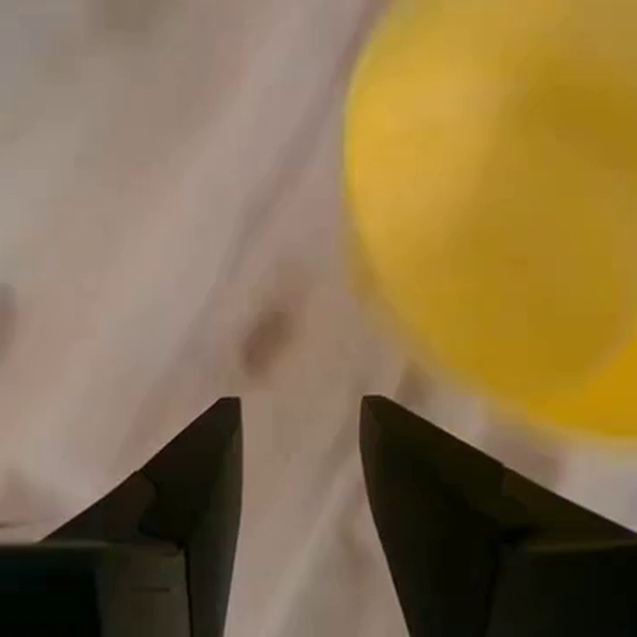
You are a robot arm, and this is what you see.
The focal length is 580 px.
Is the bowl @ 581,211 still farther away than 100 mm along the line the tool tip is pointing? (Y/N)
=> N
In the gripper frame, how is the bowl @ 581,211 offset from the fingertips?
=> You'd move 3.2 in right, 1.1 in up and 2.7 in forward.
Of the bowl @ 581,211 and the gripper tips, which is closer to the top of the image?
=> The bowl @ 581,211 is nearer the top of the image than the gripper tips.
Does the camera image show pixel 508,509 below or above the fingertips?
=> In the camera image, pixel 508,509 is below the fingertips.
